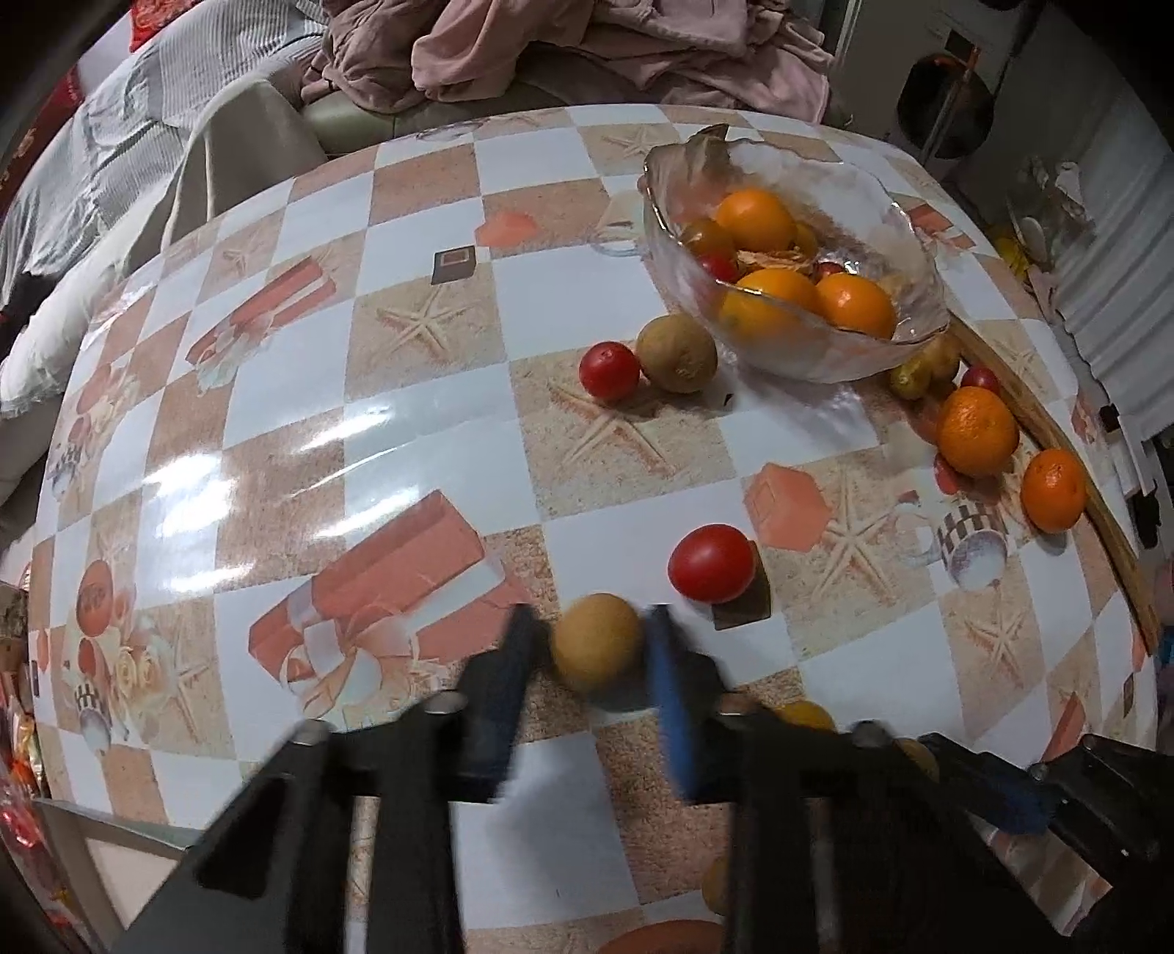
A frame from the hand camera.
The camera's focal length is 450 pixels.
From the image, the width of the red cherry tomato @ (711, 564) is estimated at 0.024 meters.
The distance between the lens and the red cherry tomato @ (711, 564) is 0.116 meters.
